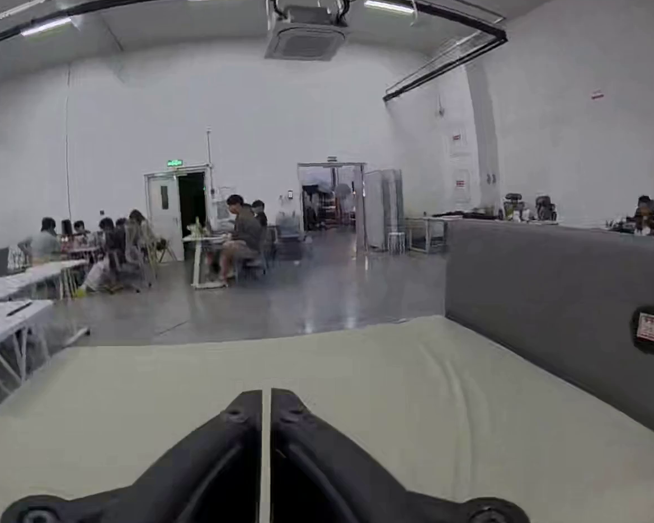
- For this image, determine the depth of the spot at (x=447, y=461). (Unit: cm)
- 66.2 centimetres
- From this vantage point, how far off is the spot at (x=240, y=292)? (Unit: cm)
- 418.5 centimetres
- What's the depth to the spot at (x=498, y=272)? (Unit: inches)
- 49.0 inches
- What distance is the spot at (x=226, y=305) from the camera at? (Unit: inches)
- 142.1 inches
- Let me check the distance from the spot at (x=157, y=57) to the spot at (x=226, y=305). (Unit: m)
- 6.322 metres
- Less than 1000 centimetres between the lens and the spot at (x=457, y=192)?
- yes
